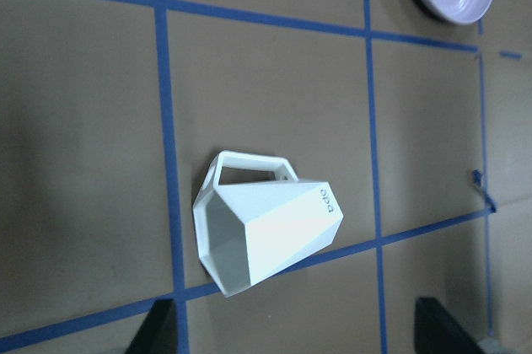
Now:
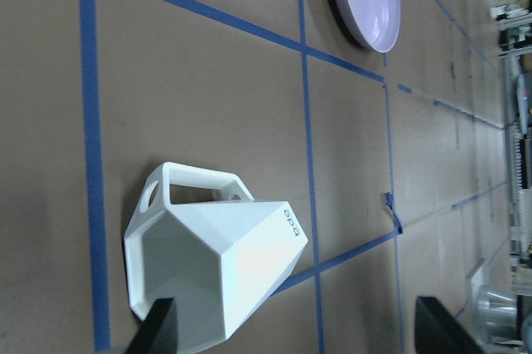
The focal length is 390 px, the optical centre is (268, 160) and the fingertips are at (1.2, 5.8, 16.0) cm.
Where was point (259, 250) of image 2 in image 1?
[286, 222]
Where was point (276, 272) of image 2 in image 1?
[304, 241]
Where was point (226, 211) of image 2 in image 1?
[263, 190]
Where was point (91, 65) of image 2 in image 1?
[165, 80]
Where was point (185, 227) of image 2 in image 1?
[224, 202]
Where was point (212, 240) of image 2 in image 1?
[241, 213]
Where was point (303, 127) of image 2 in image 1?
[366, 110]
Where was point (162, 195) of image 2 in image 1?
[214, 177]
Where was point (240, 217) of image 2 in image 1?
[274, 195]
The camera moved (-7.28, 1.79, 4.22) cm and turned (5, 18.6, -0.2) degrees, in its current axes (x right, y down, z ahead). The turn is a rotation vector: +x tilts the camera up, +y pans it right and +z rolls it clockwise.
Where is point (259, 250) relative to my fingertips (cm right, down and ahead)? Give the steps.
Same point in image 1: (286, 222)
Lens distortion: small
Without the rotation = (286, 222) rotated by (-5, -18.6, 0.2) degrees = (155, 261)
Parallax in x = 155 − 259 = -104 px
Pixels from centre = 155 − 268 = -113 px
Depth = (focal length × move right − pixels from centre × move ahead) ÷ parallax = (390 × (-7.28) − (-113) × 4.22) ÷ (-104) = (-2839.2 − (-476.86)) ÷ (-104) = -2362.34 ÷ (-104) = 22.7 cm
Right of the camera = (x − centre x) × depth ÷ focal length = (259 − 268) × 22.7 ÷ 390 = -0.5 cm
Down from the camera = (y − centre y) × depth ÷ focal length = (250 − 160) × 22.7 ÷ 390 = 5.2 cm
From the fingertips = (right, down, depth) − fingertips = (-0.5, 5.2, 22.7) − (1.2, 5.8, 16.0) = (-1.7, -0.6, 6.7) cm
Between the fingers? no
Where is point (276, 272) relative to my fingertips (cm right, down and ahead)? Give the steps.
Same point in image 1: (304, 241)
Lens distortion: small
Without the rotation = (304, 241) rotated by (-5, -18.6, 0.2) degrees = (175, 280)
Parallax in x = 175 − 276 = -101 px
Pixels from centre = 175 − 268 = -93 px
Depth = (focal length × move right − pixels from centre × move ahead) ÷ parallax = (390 × (-7.28) − (-93) × 4.22) ÷ (-101) = (-2839.2 − (-392.46)) ÷ (-101) = -2446.74 ÷ (-101) = 24.2 cm
Right of the camera = (x − centre x) × depth ÷ focal length = (276 − 268) × 24.2 ÷ 390 = 0.5 cm
Down from the camera = (y − centre y) × depth ÷ focal length = (272 − 160) × 24.2 ÷ 390 = 6.9 cm
From the fingertips = (right, down, depth) − fingertips = (0.5, 6.9, 24.2) − (1.2, 5.8, 16.0) = (-0.7, 1.1, 8.2) cm
Between the fingers? no
